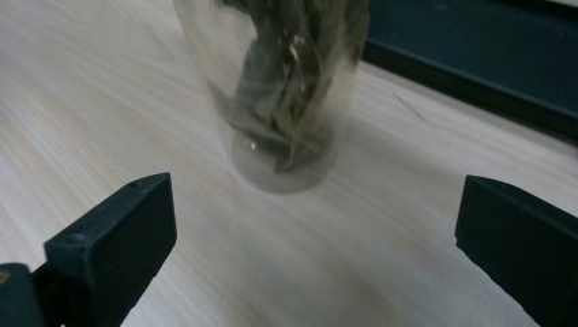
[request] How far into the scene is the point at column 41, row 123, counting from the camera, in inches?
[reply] 7.4 inches
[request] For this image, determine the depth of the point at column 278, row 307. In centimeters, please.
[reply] 12.0 centimeters
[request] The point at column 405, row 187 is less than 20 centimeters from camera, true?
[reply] yes
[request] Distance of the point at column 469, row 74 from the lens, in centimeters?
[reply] 17.1 centimeters
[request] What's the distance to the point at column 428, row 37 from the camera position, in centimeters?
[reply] 19.4 centimeters
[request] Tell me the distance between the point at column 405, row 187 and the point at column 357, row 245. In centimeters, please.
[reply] 4.1 centimeters
